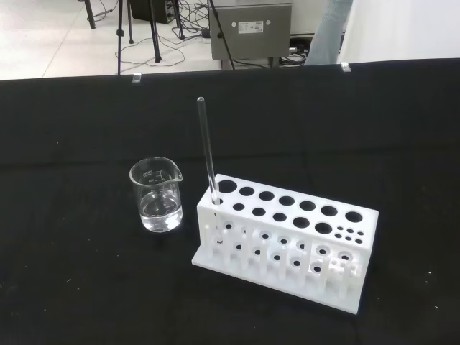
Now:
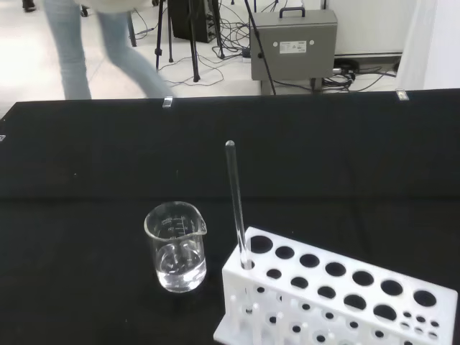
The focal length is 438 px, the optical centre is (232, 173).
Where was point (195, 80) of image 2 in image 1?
[156, 61]
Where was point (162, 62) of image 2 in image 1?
[123, 43]
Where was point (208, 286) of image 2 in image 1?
[185, 226]
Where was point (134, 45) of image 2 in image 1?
[93, 27]
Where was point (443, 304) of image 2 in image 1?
[367, 219]
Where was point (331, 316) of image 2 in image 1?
[285, 241]
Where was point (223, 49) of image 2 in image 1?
[183, 30]
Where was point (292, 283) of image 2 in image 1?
[253, 212]
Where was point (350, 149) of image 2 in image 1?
[301, 113]
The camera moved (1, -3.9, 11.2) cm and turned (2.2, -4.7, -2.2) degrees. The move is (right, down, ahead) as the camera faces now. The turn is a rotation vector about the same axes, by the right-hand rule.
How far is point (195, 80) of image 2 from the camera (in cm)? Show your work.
In image 1: (156, 61)
Lens distortion: small
Corrected for the turn = (156, 61) rotated by (-2.2, 4.7, 2.2) degrees = (197, 78)
Shift in x = 197 - 195 = 2 px, too small to triangulate
Depth ≈ 258.3 cm
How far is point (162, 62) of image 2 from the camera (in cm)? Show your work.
In image 1: (123, 43)
Lens distortion: small
Corrected for the turn = (123, 43) rotated by (-2.2, 4.7, 2.2) degrees = (166, 60)
Shift in x = 166 - 162 = 4 px, too small to triangulate
Depth ≈ 282.2 cm
